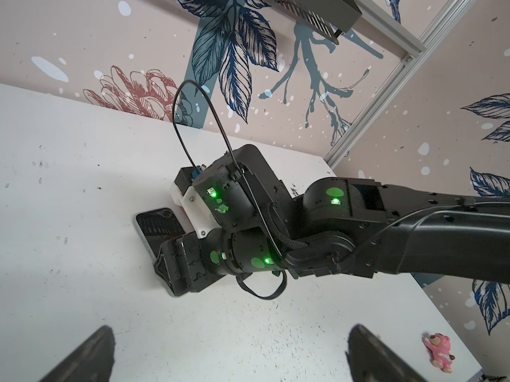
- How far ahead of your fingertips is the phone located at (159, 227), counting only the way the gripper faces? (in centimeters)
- around 28.6 cm
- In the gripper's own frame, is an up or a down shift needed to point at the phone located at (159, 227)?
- down
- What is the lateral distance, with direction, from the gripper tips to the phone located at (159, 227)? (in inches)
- 4.6 in left
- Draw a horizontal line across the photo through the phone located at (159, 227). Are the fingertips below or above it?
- below
